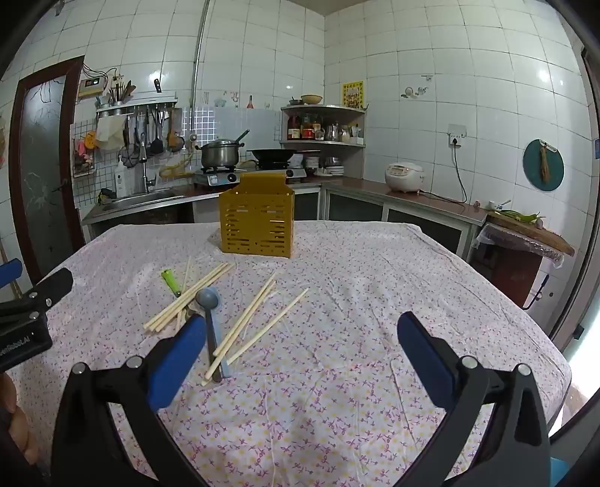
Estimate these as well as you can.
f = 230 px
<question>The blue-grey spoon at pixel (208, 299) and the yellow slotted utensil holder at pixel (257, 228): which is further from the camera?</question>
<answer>The yellow slotted utensil holder is the farther one.</answer>
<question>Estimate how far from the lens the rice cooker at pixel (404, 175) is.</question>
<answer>The camera is 1346 mm from the rice cooker at pixel (404, 175).</answer>
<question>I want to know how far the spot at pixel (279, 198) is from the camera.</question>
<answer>445 mm, roughly.</answer>
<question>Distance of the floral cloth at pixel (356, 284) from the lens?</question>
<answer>Maybe 392 mm.</answer>
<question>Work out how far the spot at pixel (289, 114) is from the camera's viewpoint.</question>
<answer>It's about 1873 mm away.</answer>
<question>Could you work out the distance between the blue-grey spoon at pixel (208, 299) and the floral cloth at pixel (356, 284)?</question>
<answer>roughly 246 mm</answer>
